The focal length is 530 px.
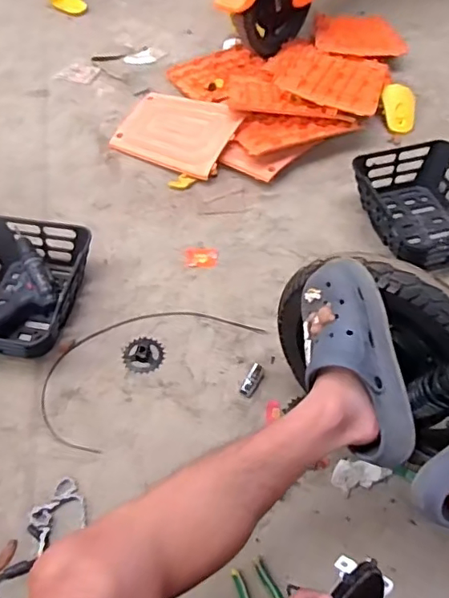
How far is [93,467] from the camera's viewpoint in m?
0.949

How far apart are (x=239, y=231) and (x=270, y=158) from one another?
216mm

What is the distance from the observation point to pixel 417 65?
1.795 m

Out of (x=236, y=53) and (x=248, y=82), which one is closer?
(x=248, y=82)

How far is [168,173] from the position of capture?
145.8cm

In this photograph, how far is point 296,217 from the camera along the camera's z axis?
4.461ft

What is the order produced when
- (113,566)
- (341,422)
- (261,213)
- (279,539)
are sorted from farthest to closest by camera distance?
1. (261,213)
2. (279,539)
3. (341,422)
4. (113,566)

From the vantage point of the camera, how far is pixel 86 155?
4.954 feet

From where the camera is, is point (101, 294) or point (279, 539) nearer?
point (279, 539)

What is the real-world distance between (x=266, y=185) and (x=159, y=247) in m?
0.346

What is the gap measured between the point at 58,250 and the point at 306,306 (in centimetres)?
69.8

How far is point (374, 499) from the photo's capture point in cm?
92.8

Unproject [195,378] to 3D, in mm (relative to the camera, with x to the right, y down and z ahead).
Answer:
(-60, 162, 1069)

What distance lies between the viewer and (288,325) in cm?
92.2

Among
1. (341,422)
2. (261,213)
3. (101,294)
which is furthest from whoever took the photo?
(261,213)

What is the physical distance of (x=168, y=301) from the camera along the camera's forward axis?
1.190 m

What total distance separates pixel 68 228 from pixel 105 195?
0.253 m

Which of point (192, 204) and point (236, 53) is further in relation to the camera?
point (236, 53)

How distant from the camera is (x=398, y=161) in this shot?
4.487ft

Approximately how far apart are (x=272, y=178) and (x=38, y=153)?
66.0 cm

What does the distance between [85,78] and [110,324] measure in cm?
98.4

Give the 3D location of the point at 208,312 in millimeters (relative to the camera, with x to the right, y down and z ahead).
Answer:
(-35, 30, 1168)

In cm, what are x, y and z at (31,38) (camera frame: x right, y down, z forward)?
(-70.1, -94.2, 196.3)
